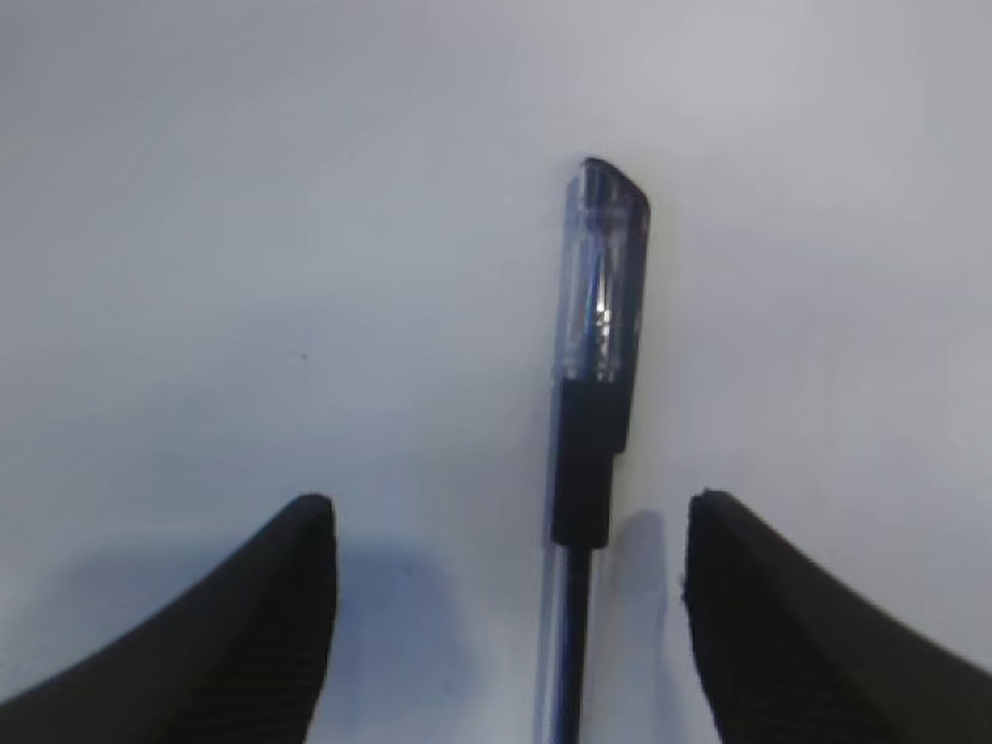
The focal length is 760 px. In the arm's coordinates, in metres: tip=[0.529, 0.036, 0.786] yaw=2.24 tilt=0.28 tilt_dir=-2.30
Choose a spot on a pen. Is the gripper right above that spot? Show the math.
Pen: at (588, 465)
Spot straight below the gripper: (515, 510)
Offset right in the picture ≈ 0.012 m
Offset up in the picture ≈ 0.009 m
Picture right, in the arm's axes = (cos(yaw), sin(yaw)) = (cos(2.24), sin(2.24)) = (-0.620, 0.784)
Picture up, in the arm's axes = (-sin(yaw), cos(yaw)) = (-0.784, -0.620)
Move = offset right × picture right + offset up × picture up = 0.012 × (-0.620, 0.784) + 0.009 × (-0.784, -0.620) = (-0.014, 0.004) m
Target = tip + move = (0.529, 0.036) + (-0.014, 0.004) = (0.515, 0.040) m
Distance to move = √((-0.014)² + 0.004²) = 0.015 m
Lined up (within 0.02 m)? 0.015 < 0.02, so yes
